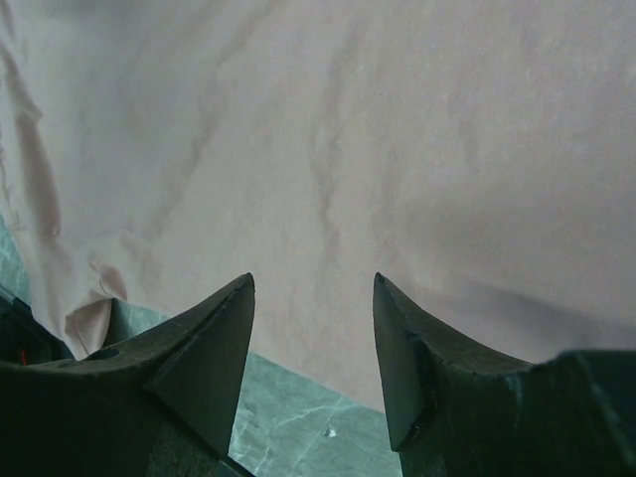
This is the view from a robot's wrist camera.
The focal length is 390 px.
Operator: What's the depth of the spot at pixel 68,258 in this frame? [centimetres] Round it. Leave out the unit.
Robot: 39
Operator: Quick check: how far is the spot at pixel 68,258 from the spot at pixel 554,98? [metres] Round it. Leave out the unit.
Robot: 0.43
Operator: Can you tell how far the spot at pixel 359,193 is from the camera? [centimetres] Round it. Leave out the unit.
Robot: 21
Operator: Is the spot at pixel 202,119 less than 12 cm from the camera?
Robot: No
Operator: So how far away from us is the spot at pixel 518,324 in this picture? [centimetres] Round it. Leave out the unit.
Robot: 18
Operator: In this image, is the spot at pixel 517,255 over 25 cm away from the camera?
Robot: No
